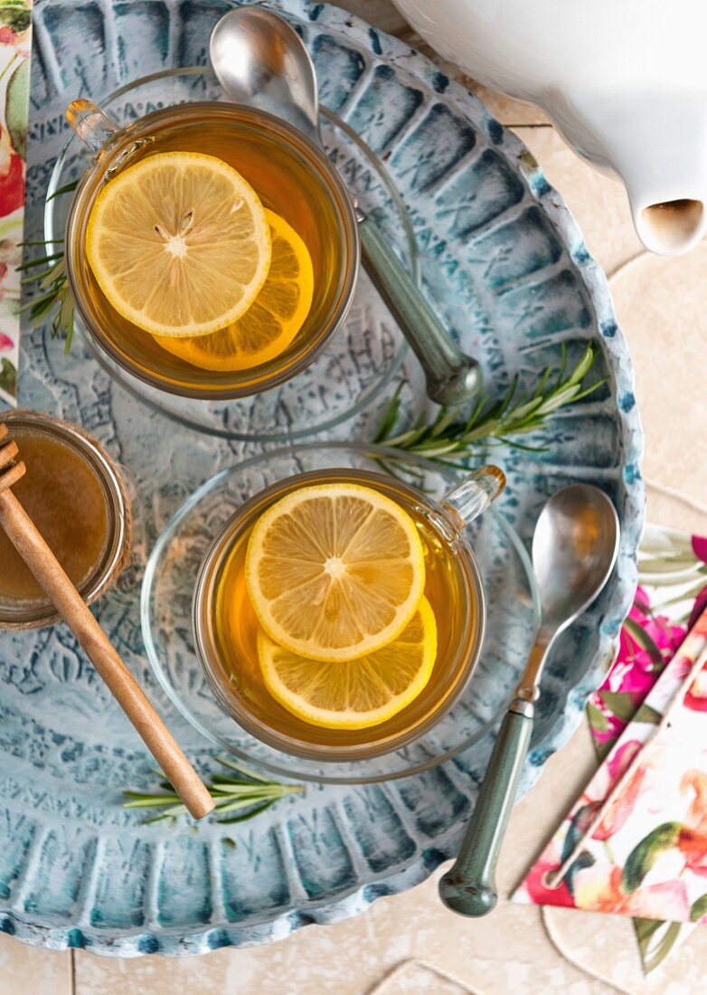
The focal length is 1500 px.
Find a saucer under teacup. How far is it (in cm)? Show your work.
Location: (195, 547)
Endpoints: (145, 583), (529, 646)
Size in pixels = √((529 - 145)² + (646 - 583)²) = 389 px
Actual size ≈ 13.5 cm
Distance from the camera = focal length · actual size / size in pixels = 1500 · 13.5 / 389 = 52.1 cm
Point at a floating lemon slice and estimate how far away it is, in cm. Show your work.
Location: (178, 244)
Endpoints: (125, 170), (236, 319)
Size in pixels = √((236 - 125)² + (319 - 170)²) = 186 px
Actual size ≈ 6.1 cm
Distance from the camera = focal length · actual size / size in pixels = 1500 · 6.1 / 186 = 49.2 cm
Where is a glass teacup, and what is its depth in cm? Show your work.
Location: (442, 595)
Endpoints: (212, 687), (502, 488)
Size in pixels = √((502 - 212)² + (687 - 488)²) = 352 px
Actual size ≈ 11.9 cm
Distance from the camera = focal length · actual size / size in pixels = 1500 · 11.9 / 352 = 50.7 cm
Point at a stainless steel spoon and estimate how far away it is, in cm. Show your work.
Location: (561, 603)
Endpoints: (460, 914), (591, 487)
Size in pixels = √((591 - 460)² + (914 - 487)²) = 447 px
Actual size ≈ 15.3 cm
Distance from the camera = focal length · actual size / size in pixels = 1500 · 15.3 / 447 = 51.3 cm
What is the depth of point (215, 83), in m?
0.514
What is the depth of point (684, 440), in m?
0.567
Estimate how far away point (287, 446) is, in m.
0.516
